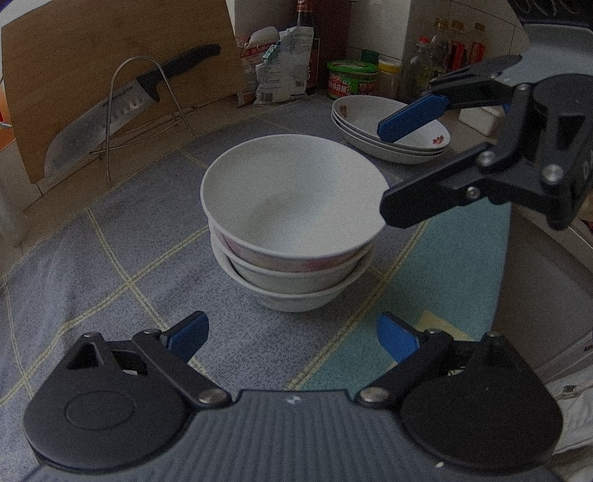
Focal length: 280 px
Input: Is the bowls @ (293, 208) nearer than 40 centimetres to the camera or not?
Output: yes
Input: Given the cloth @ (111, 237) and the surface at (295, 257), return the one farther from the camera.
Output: the cloth @ (111, 237)
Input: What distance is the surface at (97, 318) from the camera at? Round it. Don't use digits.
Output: eighteen centimetres
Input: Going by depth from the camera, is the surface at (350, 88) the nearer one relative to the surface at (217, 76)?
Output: no
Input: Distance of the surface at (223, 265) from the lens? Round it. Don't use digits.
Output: sixteen centimetres
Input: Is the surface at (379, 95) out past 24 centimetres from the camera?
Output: yes
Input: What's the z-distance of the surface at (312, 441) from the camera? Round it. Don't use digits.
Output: four centimetres
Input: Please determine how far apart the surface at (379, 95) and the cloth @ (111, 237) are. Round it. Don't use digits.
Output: fifty-six centimetres
